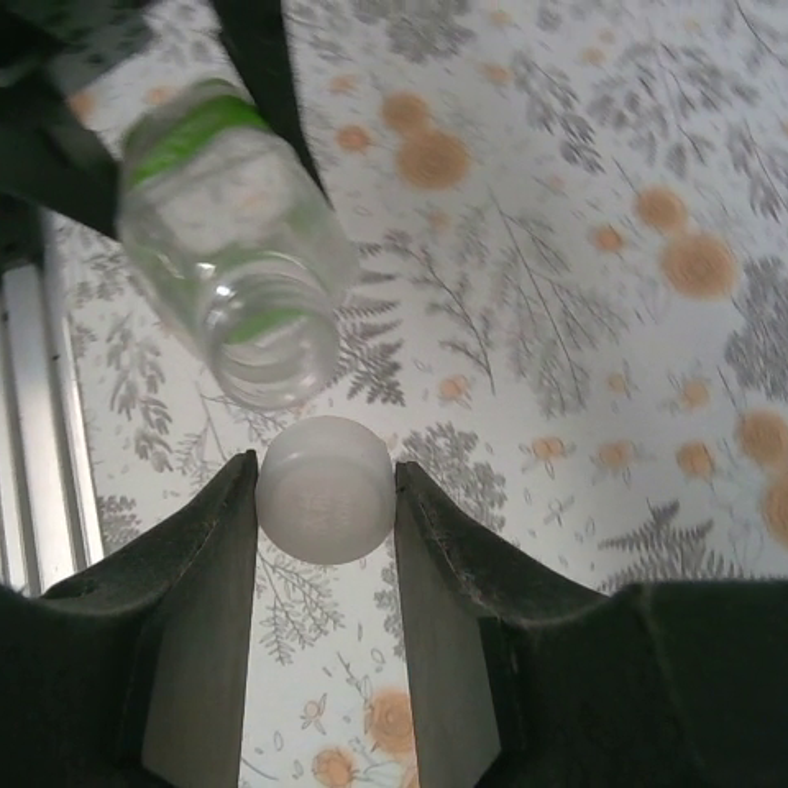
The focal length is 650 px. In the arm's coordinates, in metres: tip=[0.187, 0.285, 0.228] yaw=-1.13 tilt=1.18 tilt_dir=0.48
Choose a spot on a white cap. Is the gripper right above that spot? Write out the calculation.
White cap: pixel (327, 483)
Spot straight below the gripper: (328, 474)
Gap right in the image ≈ 0.001 m
Gap up in the image ≈ -0.004 m
Image right, in the arm's axes = (cos(yaw), sin(yaw)) = (cos(-1.13), sin(-1.13)) = (0.427, -0.904)
Image up, in the arm's axes = (-sin(yaw), cos(yaw)) = (0.904, 0.427)
Move = gap right · image right + gap up · image up = 0.001 · (0.427, -0.904) + (-0.004) · (0.904, 0.427) = (-0.003, -0.003) m
New position = tip + move = (0.187, 0.285) + (-0.003, -0.003) = (0.184, 0.282) m
Distance to move = √((-0.003)² + (-0.003)²) = 0.004 m
Lined up (within 0.02 m)? 0.004 < 0.02, so yes
